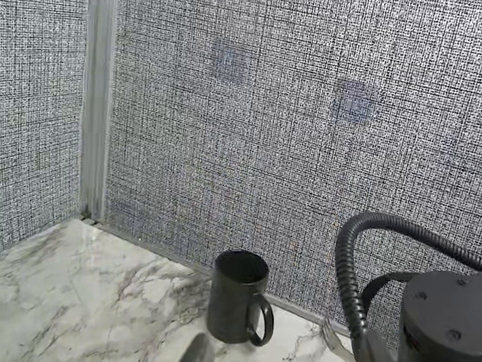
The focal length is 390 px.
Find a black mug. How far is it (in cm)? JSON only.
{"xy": [237, 297], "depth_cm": 53.4}
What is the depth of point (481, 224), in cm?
59.3
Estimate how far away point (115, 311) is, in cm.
56.4
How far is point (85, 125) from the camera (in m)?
0.778
